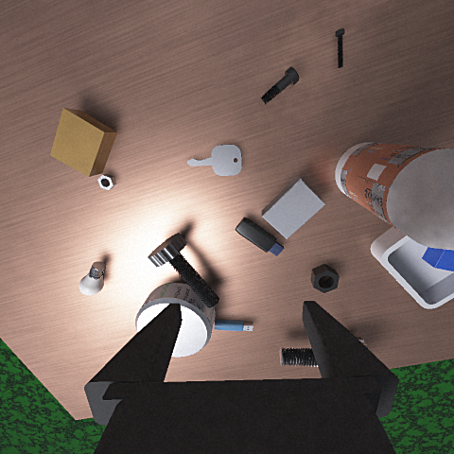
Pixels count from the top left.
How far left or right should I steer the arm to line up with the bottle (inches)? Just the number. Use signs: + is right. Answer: 3.5
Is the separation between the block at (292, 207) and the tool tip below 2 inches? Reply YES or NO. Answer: NO
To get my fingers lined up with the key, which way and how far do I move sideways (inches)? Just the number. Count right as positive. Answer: -0.7
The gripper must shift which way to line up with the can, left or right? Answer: left
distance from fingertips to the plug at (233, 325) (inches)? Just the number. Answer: 6.2
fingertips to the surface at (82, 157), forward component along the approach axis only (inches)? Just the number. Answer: 3.8
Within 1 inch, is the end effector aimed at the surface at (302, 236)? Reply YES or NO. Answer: NO
